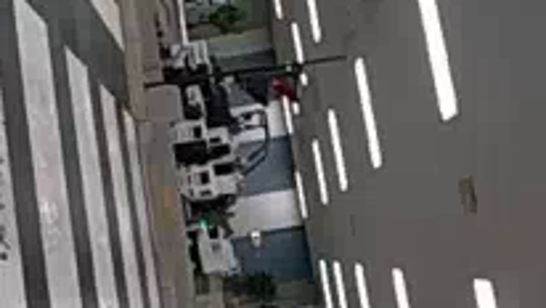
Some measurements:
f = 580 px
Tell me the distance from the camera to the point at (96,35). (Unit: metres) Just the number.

5.3

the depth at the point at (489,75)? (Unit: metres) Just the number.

3.7

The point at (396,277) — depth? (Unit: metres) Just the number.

6.5

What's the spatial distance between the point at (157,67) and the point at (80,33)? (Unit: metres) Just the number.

2.4

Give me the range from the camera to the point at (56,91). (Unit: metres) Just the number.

3.8

